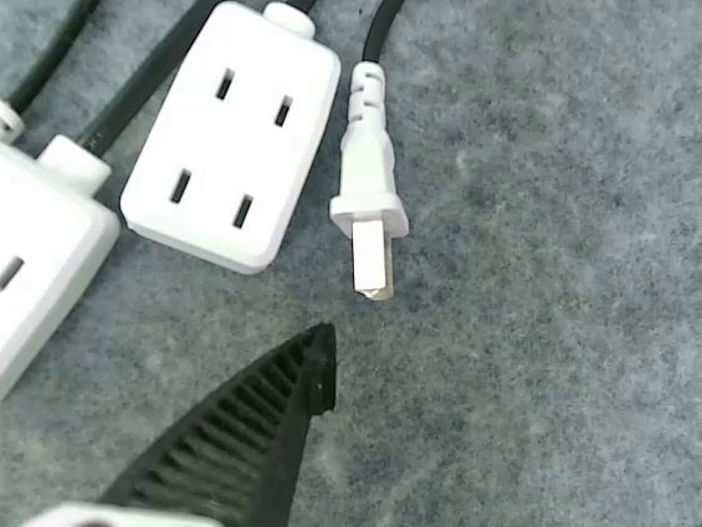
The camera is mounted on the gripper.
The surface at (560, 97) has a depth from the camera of 0.142 meters.
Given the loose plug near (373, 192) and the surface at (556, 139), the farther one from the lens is the surface at (556, 139).
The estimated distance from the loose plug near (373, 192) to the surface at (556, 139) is 0.059 meters.
